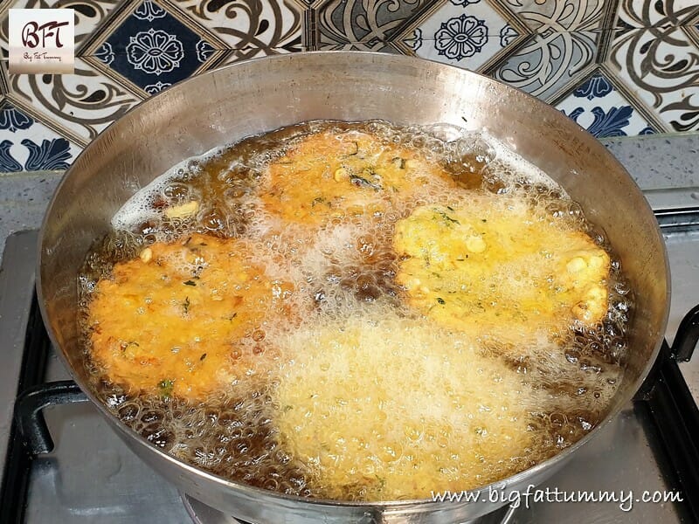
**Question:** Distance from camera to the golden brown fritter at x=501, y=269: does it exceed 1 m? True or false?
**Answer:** false

